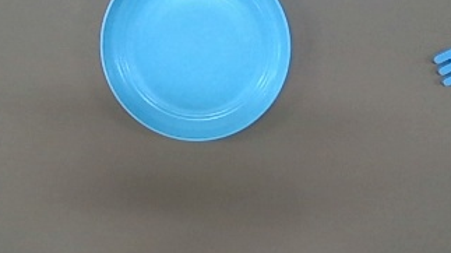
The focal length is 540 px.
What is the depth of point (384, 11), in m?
0.570
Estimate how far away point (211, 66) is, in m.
0.586
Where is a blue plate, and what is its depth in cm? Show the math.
Pixel: (196, 37)
Edges: (101, 46), (289, 46)
Span in pixels = 289 − 101 = 188 px
Real span ≈ 19.7 cm
Depth = focal length × real span / span in pixels = 540 × 19.7 / 188 = 56.6 cm
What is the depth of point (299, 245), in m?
0.650
